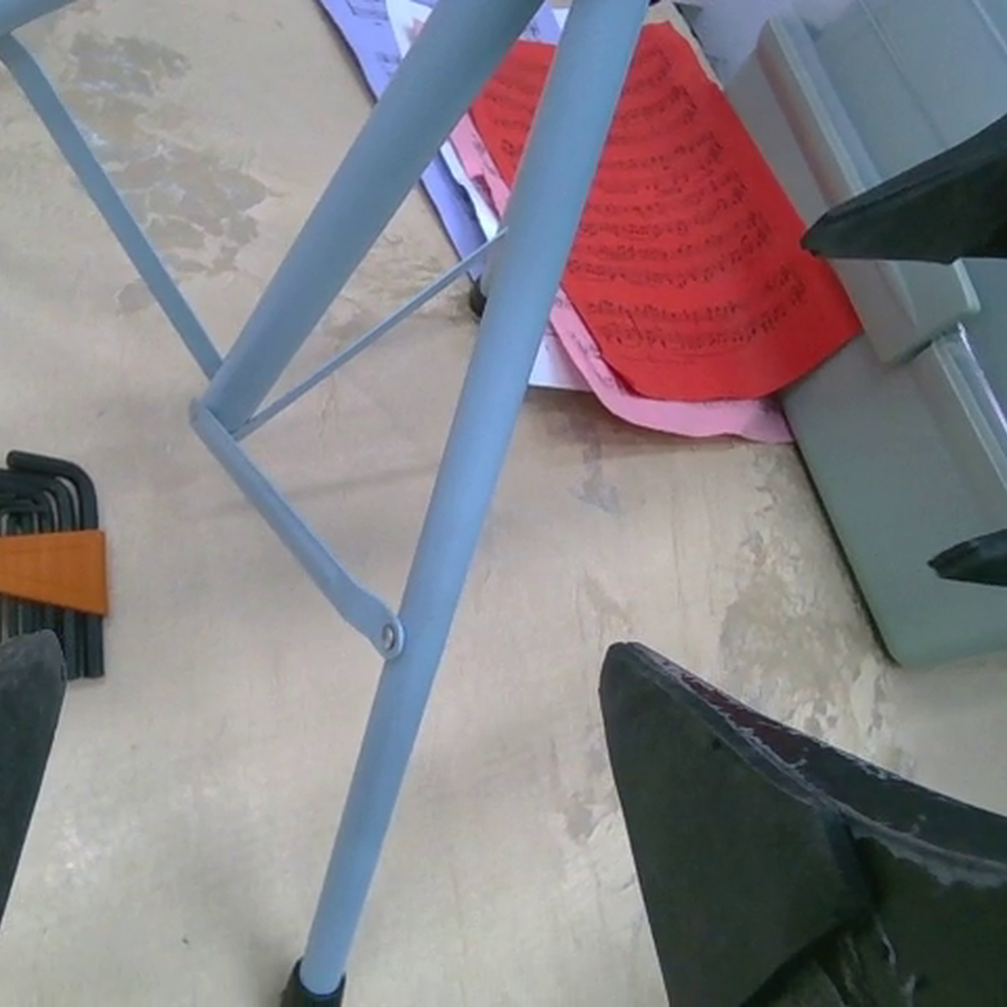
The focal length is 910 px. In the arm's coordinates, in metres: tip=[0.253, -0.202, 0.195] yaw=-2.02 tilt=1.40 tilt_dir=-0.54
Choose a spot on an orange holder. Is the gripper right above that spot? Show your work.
Orange holder: pixel (38, 569)
Going straight down, the gripper lands at: (94, 848)
Offset right in the picture ≈ -0.035 m
Offset up in the picture ≈ 0.083 m
Picture right, in the arm's axes = (cos(yaw), sin(yaw)) = (cos(-2.02), sin(-2.02)) = (-0.434, -0.901)
Picture up, in the arm's axes = (-sin(yaw), cos(yaw)) = (0.901, -0.434)
Move = offset right * picture right + offset up * picture up = -0.035 * (-0.434, -0.901) + 0.083 * (0.901, -0.434) = (0.090, -0.004) m
Goal = tip + move = (0.253, -0.202) + (0.090, -0.004) = (0.343, -0.206) m
Distance to move = sqrt(0.090^2 + (-0.004)^2) = 0.090 m
Lined up (within 0.02 m)? 0.090 >= 0.02, so no
